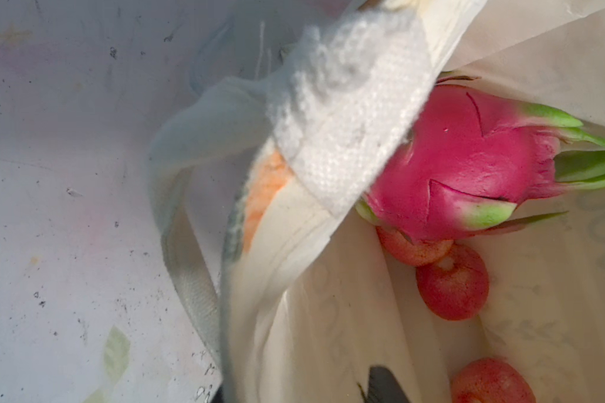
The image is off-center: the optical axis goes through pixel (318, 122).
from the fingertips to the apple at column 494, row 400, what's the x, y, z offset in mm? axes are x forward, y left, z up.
(183, -124, -111)
